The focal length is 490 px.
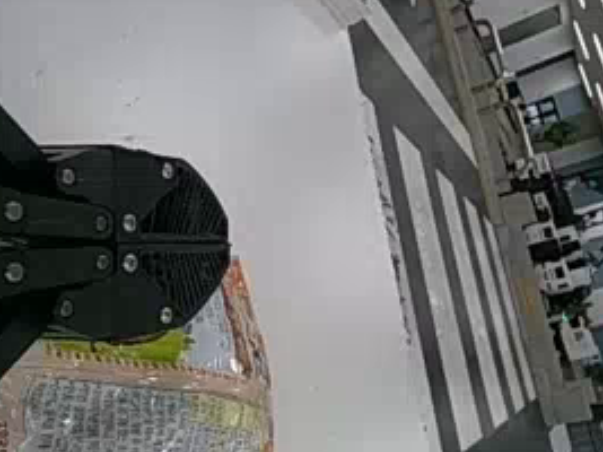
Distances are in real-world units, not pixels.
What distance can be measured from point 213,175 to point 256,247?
62 millimetres

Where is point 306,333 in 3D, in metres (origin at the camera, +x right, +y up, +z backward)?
(0.005, -0.089, -0.406)

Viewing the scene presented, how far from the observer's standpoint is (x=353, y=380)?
44.5 cm

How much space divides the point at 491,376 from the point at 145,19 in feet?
13.65

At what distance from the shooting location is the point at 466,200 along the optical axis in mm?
5144

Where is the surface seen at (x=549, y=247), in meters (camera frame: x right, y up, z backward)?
(4.538, -0.388, -8.389)

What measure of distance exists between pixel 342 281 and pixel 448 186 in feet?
14.00

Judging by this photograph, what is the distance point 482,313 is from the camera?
168.09 inches

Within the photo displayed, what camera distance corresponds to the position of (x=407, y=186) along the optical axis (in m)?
3.40

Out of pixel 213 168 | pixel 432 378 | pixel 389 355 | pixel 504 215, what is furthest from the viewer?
pixel 504 215

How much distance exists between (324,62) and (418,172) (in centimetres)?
329.3

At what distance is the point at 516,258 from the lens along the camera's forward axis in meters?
6.68

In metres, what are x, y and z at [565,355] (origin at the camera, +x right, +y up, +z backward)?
(4.585, -2.269, -7.869)

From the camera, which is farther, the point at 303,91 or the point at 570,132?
the point at 570,132

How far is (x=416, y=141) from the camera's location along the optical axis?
13.043ft

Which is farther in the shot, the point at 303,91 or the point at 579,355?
the point at 579,355

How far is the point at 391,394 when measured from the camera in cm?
50.2

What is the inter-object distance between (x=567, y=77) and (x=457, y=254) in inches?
470.00

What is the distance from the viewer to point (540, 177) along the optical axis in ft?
27.37

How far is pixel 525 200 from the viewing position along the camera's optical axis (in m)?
6.38

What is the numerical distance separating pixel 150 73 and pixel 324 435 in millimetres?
293

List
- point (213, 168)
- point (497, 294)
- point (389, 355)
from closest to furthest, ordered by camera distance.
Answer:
point (213, 168) < point (389, 355) < point (497, 294)

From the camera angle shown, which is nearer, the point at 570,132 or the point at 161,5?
the point at 161,5
